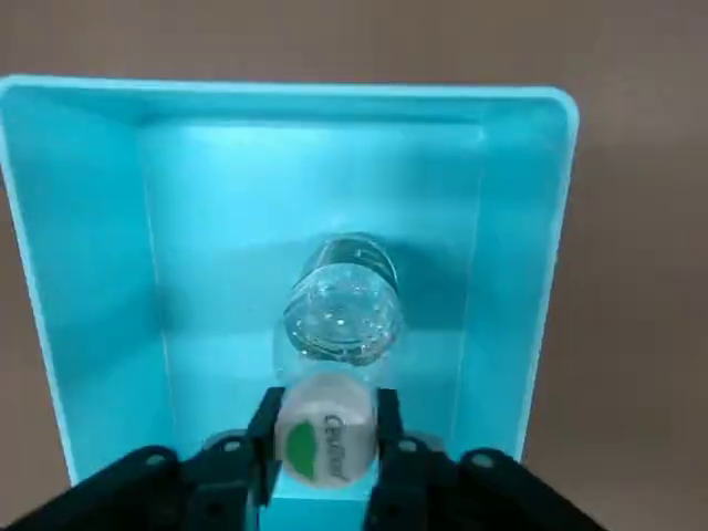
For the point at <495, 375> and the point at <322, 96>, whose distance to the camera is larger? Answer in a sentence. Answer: In terms of distance to the camera, between the point at <495, 375> and the point at <322, 96> the larger belongs to the point at <495, 375>.
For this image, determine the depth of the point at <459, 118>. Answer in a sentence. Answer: The estimated depth of the point at <459, 118> from the camera is 25.5 centimeters.
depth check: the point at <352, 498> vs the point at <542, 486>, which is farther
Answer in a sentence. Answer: From the camera's viewpoint, the farther of the point at <352, 498> and the point at <542, 486> is the point at <352, 498>.
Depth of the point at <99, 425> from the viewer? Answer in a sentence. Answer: Measured from the camera, the point at <99, 425> is 24.5 centimeters away.
